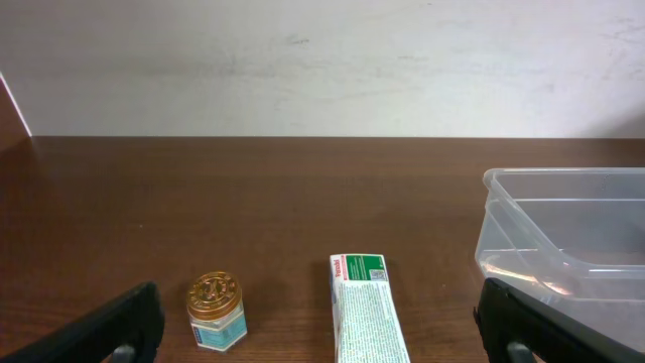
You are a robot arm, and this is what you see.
In this image, which is closer: the spot at pixel (x=355, y=243) or the spot at pixel (x=361, y=138)?

spot at pixel (x=355, y=243)

In this image, which is closer: the spot at pixel (x=474, y=62) or the spot at pixel (x=100, y=279)?

spot at pixel (x=100, y=279)

In this image, which is closer: the spot at pixel (x=114, y=229) or the spot at pixel (x=163, y=175)?

spot at pixel (x=114, y=229)

Distance of the spot at pixel (x=141, y=63) from the lens (cm)?

56.7

